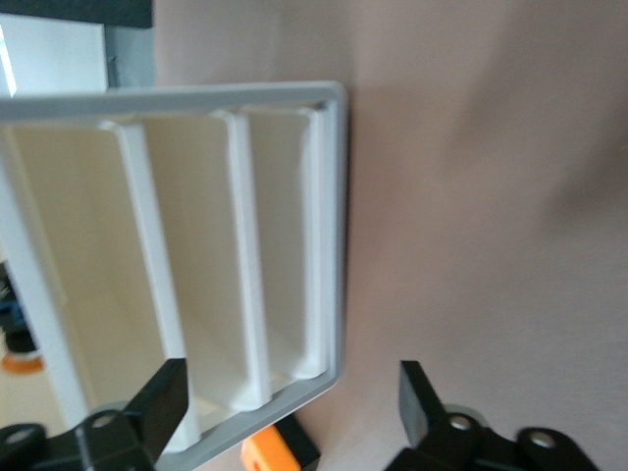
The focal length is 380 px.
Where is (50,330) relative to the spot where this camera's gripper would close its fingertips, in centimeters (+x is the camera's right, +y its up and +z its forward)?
(-13.9, 1.2, 4.7)

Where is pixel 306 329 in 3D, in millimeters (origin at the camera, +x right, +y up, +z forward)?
(-11, -89, 379)

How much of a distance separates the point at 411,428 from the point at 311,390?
9.74 inches

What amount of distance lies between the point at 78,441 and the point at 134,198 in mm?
151

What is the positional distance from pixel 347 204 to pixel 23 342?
260 millimetres

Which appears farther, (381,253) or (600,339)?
(381,253)

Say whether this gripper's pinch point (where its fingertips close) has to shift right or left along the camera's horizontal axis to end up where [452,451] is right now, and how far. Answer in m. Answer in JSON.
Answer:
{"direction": "right", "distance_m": 0.044}

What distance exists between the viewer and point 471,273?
0.244 meters

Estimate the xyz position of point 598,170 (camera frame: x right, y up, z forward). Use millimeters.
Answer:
(133, 33, 178)

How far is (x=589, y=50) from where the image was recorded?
17.1 centimetres

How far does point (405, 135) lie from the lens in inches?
10.33

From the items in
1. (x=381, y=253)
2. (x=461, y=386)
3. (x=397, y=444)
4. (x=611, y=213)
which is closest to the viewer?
(x=611, y=213)

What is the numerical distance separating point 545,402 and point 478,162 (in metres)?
0.148

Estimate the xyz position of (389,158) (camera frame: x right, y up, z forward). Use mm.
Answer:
(53, 59, 278)

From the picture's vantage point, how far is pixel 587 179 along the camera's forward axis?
0.598ft

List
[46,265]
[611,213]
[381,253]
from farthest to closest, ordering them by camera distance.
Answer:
[381,253] → [46,265] → [611,213]

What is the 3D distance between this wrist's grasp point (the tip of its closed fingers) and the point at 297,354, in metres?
0.228

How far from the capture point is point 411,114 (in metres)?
0.254

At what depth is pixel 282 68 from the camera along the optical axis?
14.04 inches

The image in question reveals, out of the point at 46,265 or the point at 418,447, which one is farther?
the point at 46,265

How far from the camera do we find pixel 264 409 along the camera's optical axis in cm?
33.5

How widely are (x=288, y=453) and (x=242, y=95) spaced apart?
1.346 ft

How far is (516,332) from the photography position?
8.96 inches

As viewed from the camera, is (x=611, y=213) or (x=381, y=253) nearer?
(x=611, y=213)

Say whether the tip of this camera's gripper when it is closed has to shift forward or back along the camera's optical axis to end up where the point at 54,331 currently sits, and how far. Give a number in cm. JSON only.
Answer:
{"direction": "forward", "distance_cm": 4.7}

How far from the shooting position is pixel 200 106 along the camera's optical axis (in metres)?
0.223

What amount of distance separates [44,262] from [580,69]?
0.288 meters
